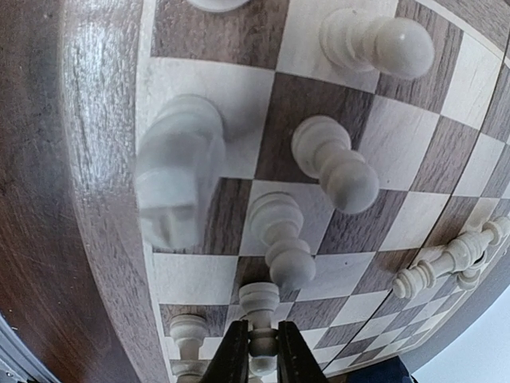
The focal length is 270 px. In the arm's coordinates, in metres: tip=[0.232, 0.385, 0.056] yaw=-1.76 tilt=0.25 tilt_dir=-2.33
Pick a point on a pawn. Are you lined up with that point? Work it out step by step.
Pawn: pixel (263, 342)
Going straight down, the gripper lands at: (263, 334)
Offset right in the picture ≈ -0.002 m
Offset up in the picture ≈ 0.009 m, after correcting for the viewing angle (in raw pixels, the point is below the landing spot)
Picture right, in the arm's axes = (cos(yaw), sin(yaw)) = (cos(-1.76), sin(-1.76)) = (-0.188, -0.982)
Picture up, in the arm's axes = (-sin(yaw), cos(yaw)) = (0.982, -0.188)
Move = offset right × picture right + offset up × picture up = -0.002 × (-0.188, -0.982) + 0.009 × (0.982, -0.188) = (0.009, 0.000) m
Goal = tip + move = (0.232, 0.385) + (0.009, 0.000) = (0.241, 0.385) m
Distance to move = √(0.009² + 0.000²) = 0.009 m
Lined up (within 0.02 m)? 0.009 < 0.02, so yes
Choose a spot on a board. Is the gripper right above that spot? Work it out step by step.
Board: pixel (104, 136)
Going straight down, the gripper lands at: (263, 334)
Offset right in the picture ≈ -0.037 m
Offset up in the picture ≈ 0.075 m
Picture right, in the arm's axes = (cos(yaw), sin(yaw)) = (cos(-1.76), sin(-1.76)) = (-0.188, -0.982)
Picture up, in the arm's axes = (-sin(yaw), cos(yaw)) = (0.982, -0.188)
Move = offset right × picture right + offset up × picture up = -0.037 × (-0.188, -0.982) + 0.075 × (0.982, -0.188) = (0.081, 0.022) m
Goal = tip + move = (0.232, 0.385) + (0.081, 0.022) = (0.313, 0.407) m
Distance to move = √(0.081² + 0.022²) = 0.084 m
Lined up (within 0.02 m)? 0.084 ≥ 0.02, so no
